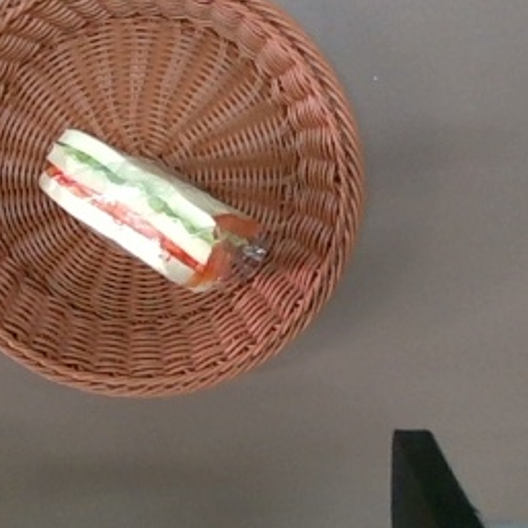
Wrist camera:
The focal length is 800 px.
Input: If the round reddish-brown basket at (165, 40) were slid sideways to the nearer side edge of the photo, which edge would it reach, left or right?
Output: left
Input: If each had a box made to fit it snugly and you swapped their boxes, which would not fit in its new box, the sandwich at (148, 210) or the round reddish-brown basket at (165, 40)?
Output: the round reddish-brown basket
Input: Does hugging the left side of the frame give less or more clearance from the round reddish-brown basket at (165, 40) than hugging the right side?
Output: less
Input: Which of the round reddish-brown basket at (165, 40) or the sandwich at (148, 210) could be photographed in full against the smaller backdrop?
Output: the sandwich
